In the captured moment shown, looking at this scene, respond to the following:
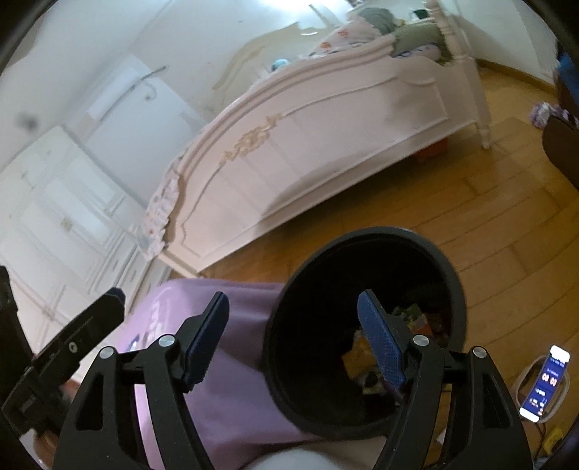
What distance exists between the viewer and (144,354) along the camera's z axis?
2.46 inches

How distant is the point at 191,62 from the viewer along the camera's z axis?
1.97 metres

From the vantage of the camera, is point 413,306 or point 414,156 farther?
point 414,156

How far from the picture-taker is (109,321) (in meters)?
0.09

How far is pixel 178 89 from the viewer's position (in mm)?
2231

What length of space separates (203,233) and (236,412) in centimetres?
111.2

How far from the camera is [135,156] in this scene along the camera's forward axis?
86.77 inches

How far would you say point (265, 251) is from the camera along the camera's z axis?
133.7cm

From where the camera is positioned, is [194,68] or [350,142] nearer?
[350,142]

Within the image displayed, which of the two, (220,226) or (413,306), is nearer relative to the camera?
(413,306)

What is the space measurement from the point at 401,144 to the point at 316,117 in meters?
0.37

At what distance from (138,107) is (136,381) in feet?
10.90

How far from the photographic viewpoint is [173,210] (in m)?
1.03

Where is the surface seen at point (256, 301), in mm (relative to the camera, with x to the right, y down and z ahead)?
(-60, 102, 370)

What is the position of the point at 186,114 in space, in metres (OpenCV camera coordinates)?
(-1.425, -1.730, 2.446)

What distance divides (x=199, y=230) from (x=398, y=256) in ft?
3.54

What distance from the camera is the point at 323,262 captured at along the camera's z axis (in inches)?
14.12
